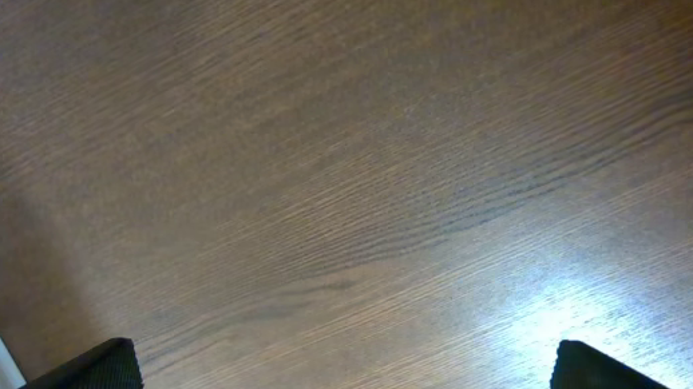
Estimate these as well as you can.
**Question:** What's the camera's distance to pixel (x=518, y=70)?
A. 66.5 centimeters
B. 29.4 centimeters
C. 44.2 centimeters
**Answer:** B

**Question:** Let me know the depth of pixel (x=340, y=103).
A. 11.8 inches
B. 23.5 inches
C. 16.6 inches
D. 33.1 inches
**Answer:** A

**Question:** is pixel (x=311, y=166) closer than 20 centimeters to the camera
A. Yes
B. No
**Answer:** B

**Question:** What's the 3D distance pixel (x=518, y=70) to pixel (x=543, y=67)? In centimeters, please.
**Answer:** 1.7 centimeters.

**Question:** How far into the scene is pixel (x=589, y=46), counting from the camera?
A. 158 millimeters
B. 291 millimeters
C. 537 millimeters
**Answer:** B

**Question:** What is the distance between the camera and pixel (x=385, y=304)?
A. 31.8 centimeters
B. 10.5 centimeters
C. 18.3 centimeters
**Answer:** A

